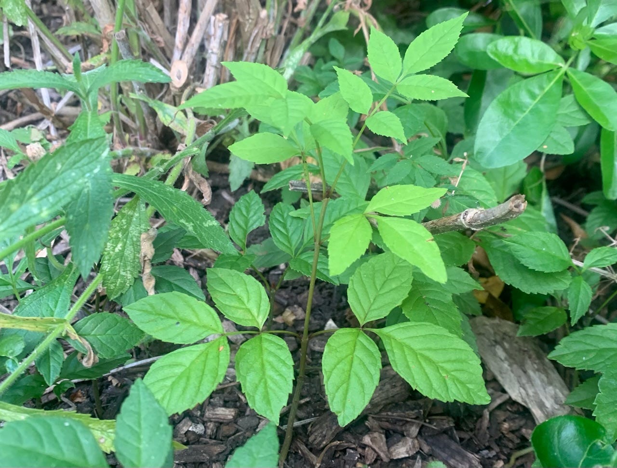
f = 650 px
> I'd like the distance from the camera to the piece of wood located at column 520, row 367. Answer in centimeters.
Estimated at 46.7 centimeters.
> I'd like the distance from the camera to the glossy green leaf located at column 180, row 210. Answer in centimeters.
Estimated at 36.1 centimeters.
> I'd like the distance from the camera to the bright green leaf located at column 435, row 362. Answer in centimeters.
Estimated at 34.1 centimeters.
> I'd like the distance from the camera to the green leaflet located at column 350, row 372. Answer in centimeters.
Estimated at 33.3 centimeters.
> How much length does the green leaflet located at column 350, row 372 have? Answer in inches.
2.0 inches or so.
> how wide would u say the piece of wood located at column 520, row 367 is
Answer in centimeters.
It's about 3.7 centimeters across.
